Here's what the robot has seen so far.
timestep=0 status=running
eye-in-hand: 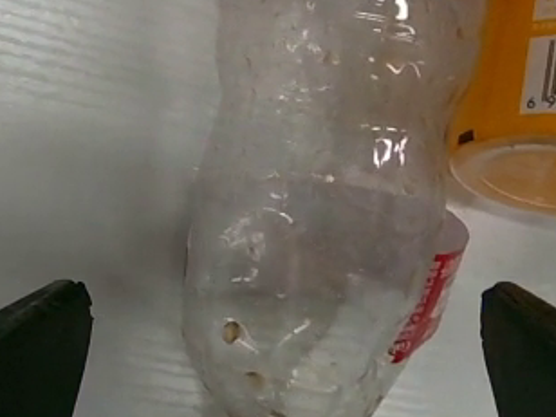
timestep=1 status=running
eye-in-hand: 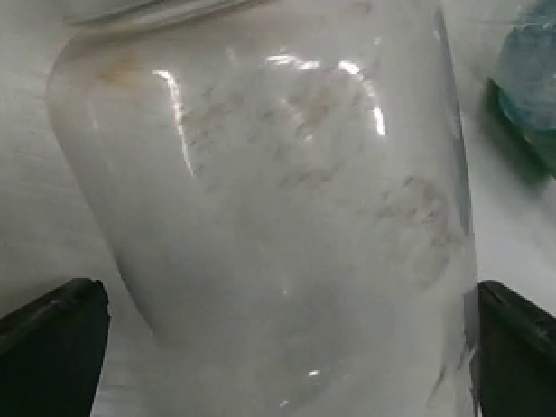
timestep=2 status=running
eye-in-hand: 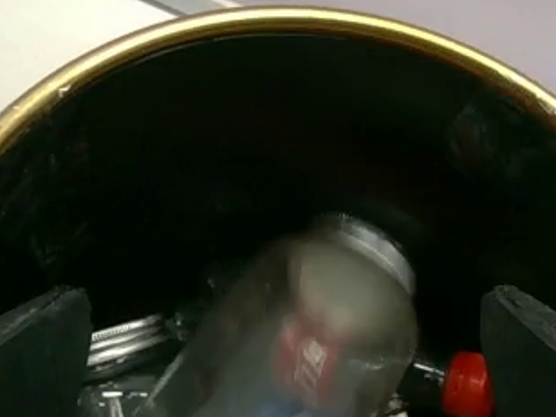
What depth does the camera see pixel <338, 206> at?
30.6 cm
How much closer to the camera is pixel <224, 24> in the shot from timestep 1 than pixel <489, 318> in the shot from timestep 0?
3.9 cm
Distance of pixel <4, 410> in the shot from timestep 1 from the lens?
10.6 cm
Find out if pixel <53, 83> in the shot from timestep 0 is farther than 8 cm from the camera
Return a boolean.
true
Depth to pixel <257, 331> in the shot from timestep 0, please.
15.6 cm
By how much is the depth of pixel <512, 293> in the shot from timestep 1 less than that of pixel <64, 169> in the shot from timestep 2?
8.7 cm
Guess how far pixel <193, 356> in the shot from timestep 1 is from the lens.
13.0 cm
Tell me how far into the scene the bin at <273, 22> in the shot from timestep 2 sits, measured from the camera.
22.8 cm
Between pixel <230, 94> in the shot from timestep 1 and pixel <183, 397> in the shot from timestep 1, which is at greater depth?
pixel <183, 397> in the shot from timestep 1
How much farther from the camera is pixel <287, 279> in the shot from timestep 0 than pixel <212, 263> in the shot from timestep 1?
3.6 cm
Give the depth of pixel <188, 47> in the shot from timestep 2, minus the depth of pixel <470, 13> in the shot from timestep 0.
6.5 cm
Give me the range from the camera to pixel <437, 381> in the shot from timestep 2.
30.0 cm
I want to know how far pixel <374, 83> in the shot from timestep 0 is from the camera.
15.3 cm
